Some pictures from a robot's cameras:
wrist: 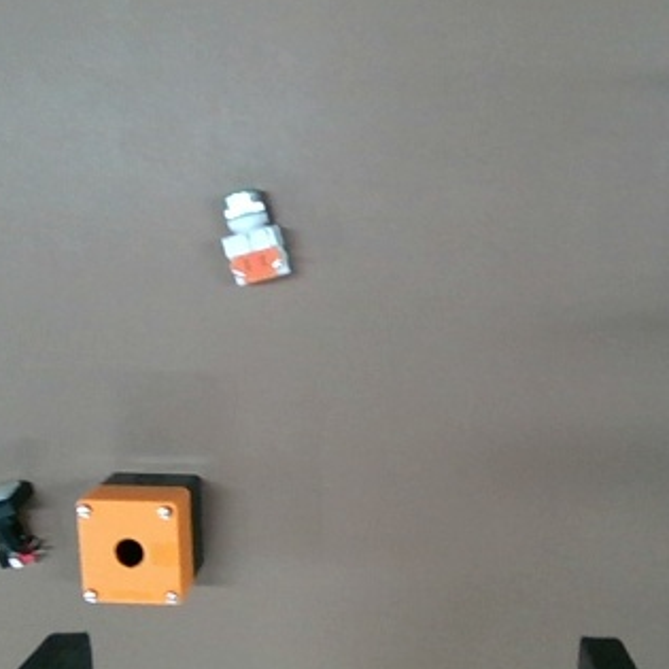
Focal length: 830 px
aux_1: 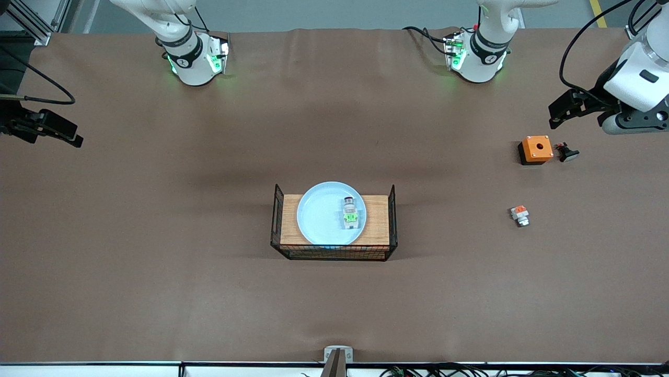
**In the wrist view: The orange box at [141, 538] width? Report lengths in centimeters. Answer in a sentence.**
Measured across, the orange box at [141, 538] comes to 8.4 cm.

